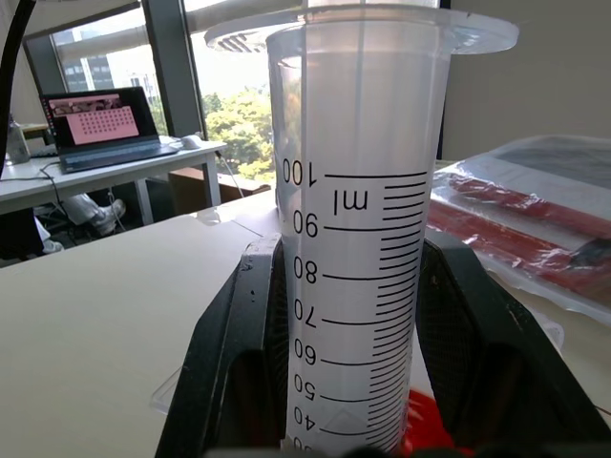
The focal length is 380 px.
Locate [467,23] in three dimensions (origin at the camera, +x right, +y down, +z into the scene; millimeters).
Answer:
(29, -36, 64)

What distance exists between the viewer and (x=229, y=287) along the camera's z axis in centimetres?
7.3

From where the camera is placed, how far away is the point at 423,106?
0.226 feet

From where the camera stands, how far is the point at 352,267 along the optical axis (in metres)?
0.074

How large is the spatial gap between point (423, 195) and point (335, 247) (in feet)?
0.067

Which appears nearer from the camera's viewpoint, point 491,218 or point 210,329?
point 210,329

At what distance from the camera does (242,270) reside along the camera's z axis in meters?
0.077

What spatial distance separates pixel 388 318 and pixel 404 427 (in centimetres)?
3.8

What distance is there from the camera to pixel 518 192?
33.5cm

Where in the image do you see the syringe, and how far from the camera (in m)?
[358, 239], 0.072 m

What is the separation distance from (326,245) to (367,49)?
0.118 ft

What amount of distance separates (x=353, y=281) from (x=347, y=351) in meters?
0.017

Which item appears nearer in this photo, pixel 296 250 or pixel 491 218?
pixel 296 250

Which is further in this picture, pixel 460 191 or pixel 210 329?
pixel 460 191

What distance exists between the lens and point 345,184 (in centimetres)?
6.9

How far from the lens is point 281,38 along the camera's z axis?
0.070 m

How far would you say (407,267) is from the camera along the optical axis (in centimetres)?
7.7

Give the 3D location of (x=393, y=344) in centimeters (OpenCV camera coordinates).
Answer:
(2.1, 2.5, 8.4)
